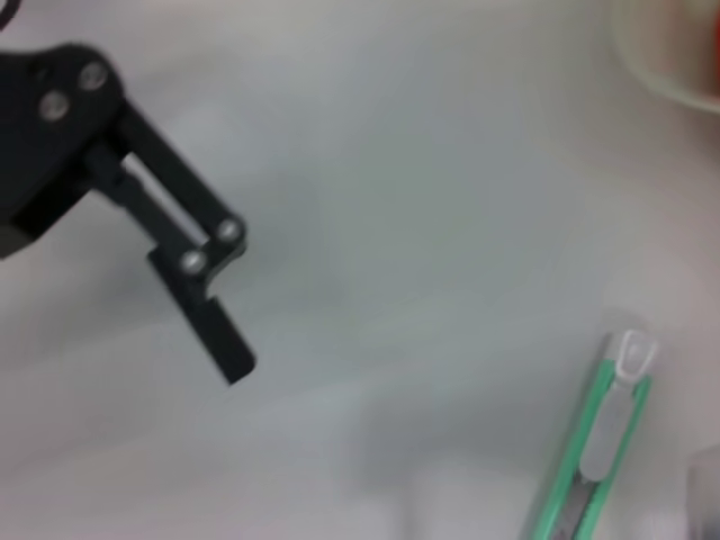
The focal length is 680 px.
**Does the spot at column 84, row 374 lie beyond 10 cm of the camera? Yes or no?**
Yes

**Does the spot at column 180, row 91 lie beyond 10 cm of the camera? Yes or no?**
Yes

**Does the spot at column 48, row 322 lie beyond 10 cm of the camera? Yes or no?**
Yes

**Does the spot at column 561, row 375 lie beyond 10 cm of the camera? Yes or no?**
Yes

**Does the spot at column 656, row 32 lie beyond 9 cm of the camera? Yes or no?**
Yes

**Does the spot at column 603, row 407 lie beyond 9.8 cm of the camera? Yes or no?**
Yes

